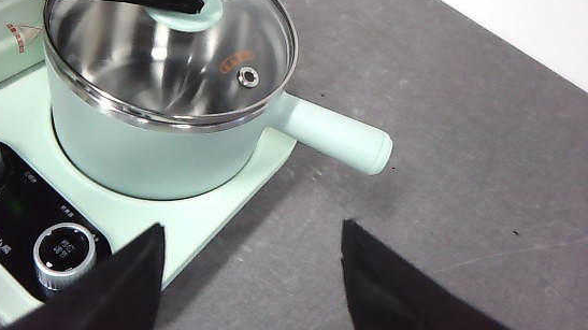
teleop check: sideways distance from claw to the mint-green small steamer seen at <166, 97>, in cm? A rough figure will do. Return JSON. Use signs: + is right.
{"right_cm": -6}
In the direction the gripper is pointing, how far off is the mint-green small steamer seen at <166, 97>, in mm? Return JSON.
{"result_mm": 205}
